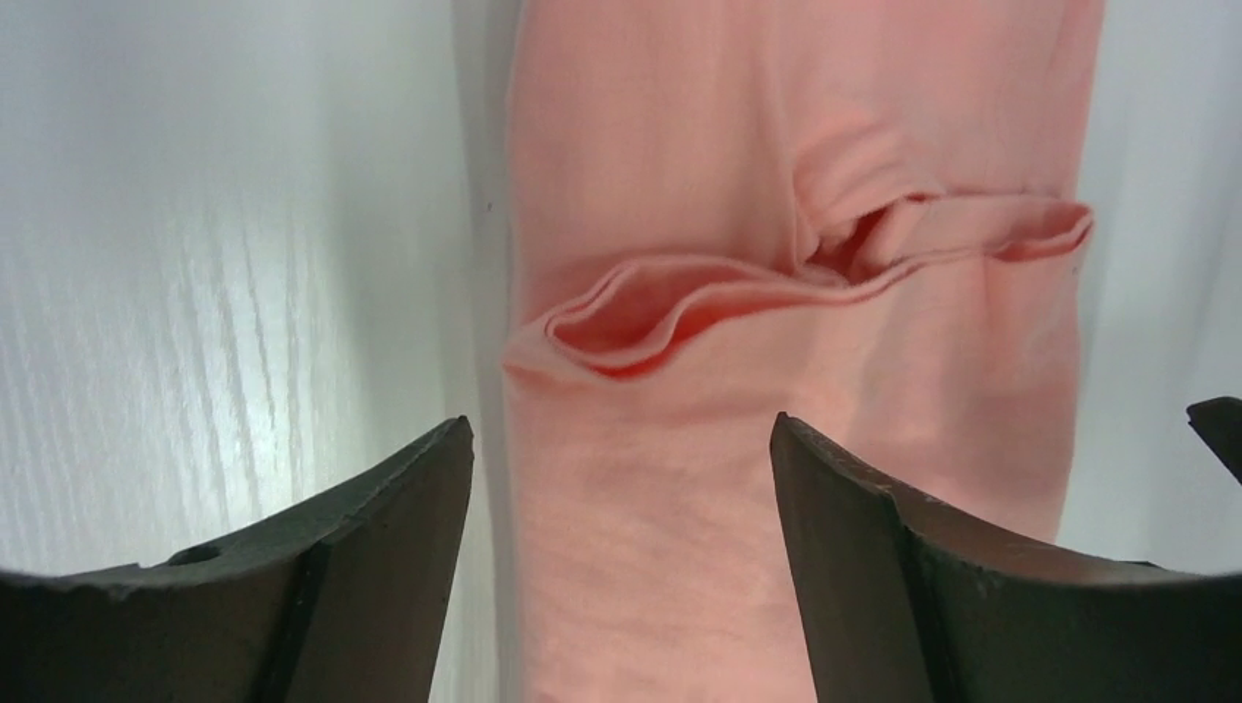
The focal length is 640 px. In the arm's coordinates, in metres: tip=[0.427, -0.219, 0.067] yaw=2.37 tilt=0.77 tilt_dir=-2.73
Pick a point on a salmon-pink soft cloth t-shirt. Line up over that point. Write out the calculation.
Salmon-pink soft cloth t-shirt: at (804, 227)
Going straight down, the gripper lands at: (587, 402)
Error right in the picture ≈ 0.069 m
Error up in the picture ≈ 0.049 m
Picture right, in the arm's axes = (cos(yaw), sin(yaw)) = (cos(2.37), sin(2.37)) = (-0.717, 0.697)
Picture up, in the arm's axes = (-sin(yaw), cos(yaw)) = (-0.697, -0.717)
Move = error right · picture right + error up · picture up = 0.069 · (-0.717, 0.697) + 0.049 · (-0.697, -0.717) = (-0.084, 0.013) m
Target = tip + move = (0.427, -0.219) + (-0.084, 0.013) = (0.343, -0.206) m
Distance to move = √((-0.084)² + 0.013²) = 0.085 m
Lined up before moving (within 0.02 m)? 0.085 ≥ 0.02, so no
